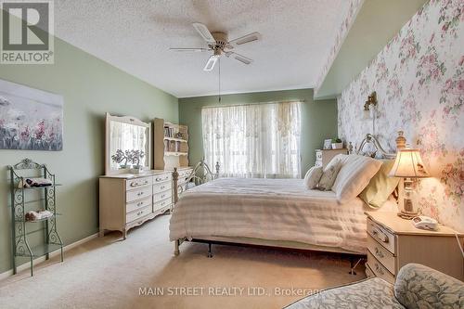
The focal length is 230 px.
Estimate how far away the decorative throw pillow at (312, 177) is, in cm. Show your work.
Edges: (317, 166), (307, 189)
True size ≈ 30.7 cm
Size in the image = sqrt((317 - 307)^2 + (189 - 166)^2) = 25 px
Depth = focal length * true size / size in the image = 230 * 30.7 / 25 = 282.4 cm
